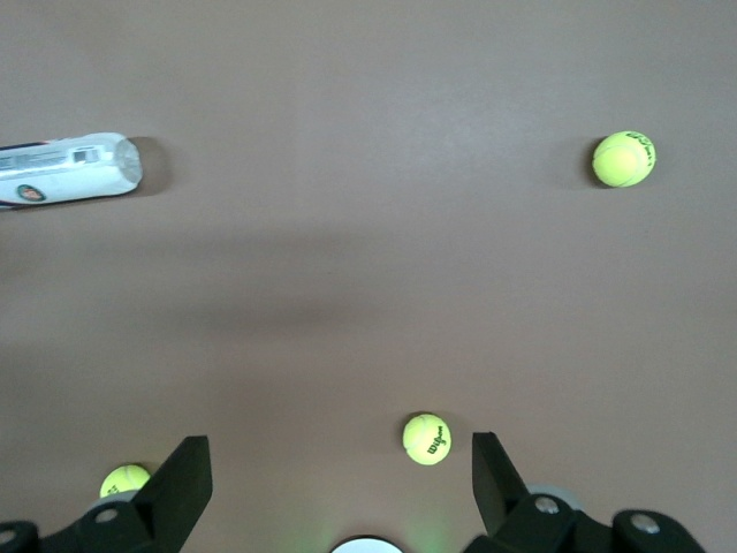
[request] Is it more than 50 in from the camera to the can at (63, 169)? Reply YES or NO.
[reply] NO
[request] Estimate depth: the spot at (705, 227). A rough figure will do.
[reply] 23 in
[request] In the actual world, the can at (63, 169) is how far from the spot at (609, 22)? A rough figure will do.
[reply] 27 in
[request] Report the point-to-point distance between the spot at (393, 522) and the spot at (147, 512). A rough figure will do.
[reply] 28 in
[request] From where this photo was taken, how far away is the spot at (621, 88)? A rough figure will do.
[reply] 22 in
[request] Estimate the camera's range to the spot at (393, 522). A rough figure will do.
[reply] 28 in
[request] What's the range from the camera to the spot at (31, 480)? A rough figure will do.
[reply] 28 in
